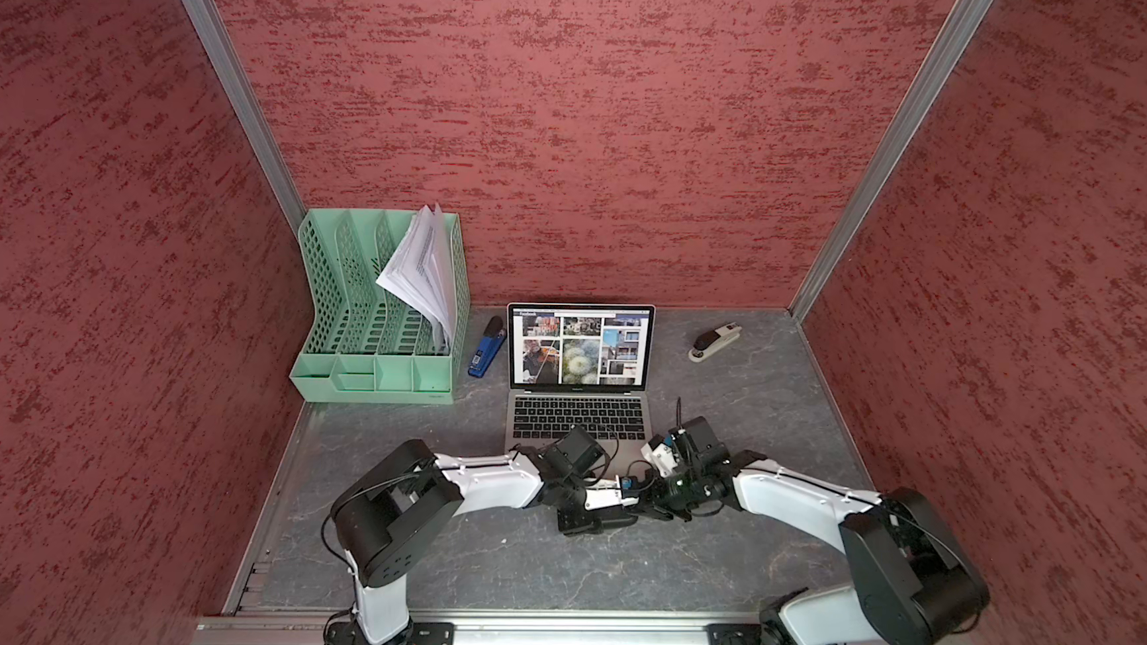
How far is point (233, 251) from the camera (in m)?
0.853
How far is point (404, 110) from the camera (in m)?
0.878
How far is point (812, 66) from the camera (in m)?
0.824
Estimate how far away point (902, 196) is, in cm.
91.7
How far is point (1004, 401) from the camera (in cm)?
70.9
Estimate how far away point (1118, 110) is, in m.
0.571
